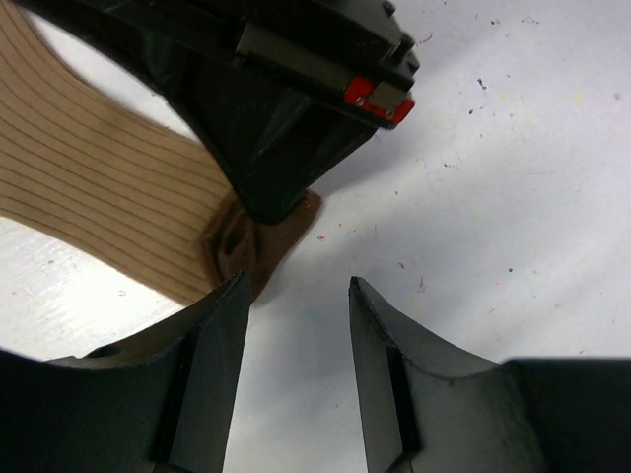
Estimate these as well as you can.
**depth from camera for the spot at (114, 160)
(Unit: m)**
0.18 m

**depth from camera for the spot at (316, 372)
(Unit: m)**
0.19 m

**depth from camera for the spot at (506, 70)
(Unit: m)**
0.20 m

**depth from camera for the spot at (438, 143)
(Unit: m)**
0.20 m

